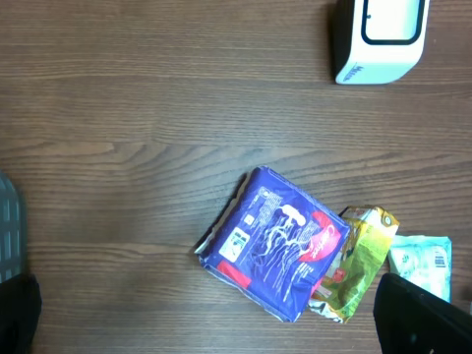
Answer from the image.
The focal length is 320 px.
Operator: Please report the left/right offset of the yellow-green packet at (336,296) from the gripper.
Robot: 14.8 cm right
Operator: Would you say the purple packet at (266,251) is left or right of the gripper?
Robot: right
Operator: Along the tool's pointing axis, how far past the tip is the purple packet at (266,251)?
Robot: about 20.0 cm
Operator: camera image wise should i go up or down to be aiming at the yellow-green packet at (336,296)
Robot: down
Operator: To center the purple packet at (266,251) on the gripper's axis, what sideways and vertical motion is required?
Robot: 6.8 cm right and 14.7 cm down
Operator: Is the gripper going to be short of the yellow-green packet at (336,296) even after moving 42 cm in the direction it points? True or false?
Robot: false
